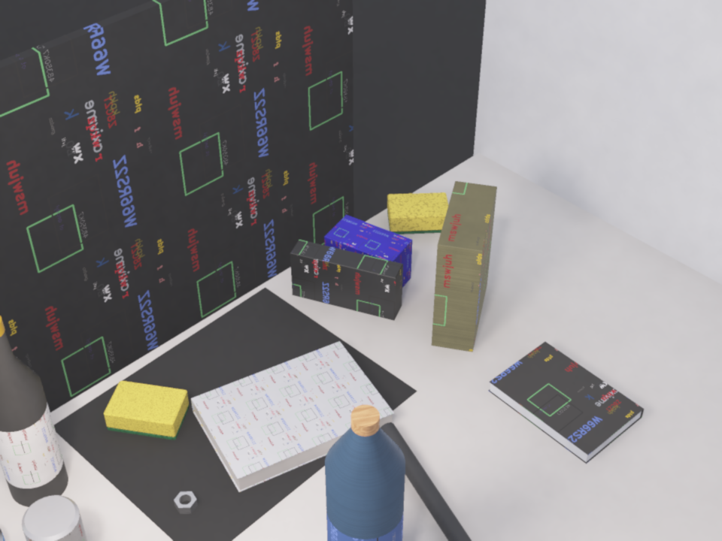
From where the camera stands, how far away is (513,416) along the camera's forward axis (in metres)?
1.527

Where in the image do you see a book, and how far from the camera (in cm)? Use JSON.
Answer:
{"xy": [285, 414], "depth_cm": 149.1}

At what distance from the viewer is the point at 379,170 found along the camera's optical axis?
3061 millimetres

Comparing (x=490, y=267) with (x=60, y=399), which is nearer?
(x=490, y=267)

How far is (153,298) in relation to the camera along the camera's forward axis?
2.117 meters

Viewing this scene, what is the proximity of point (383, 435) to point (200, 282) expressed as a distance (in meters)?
1.123

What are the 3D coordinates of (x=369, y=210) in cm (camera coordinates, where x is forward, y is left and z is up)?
(292.4, -2.4, 16.5)

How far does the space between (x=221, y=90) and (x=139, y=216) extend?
0.910 feet

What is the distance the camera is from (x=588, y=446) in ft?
4.792

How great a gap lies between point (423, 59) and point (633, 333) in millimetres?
2048

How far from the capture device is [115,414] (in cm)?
148.2

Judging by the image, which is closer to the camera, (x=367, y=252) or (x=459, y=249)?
(x=459, y=249)

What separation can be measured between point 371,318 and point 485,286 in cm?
18.8

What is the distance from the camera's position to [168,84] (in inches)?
73.95

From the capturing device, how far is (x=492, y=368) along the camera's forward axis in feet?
5.243

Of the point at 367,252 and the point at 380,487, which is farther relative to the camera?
the point at 367,252

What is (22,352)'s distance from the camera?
6.359 feet

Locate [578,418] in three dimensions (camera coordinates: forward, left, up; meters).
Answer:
(1.499, -0.304, -0.206)

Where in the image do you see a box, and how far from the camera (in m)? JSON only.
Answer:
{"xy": [462, 265], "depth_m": 1.517}
